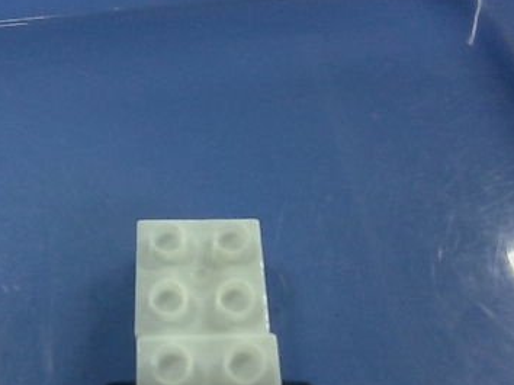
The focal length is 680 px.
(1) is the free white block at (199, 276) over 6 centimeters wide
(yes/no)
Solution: No.
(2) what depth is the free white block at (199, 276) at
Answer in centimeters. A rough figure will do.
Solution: 17 centimeters.
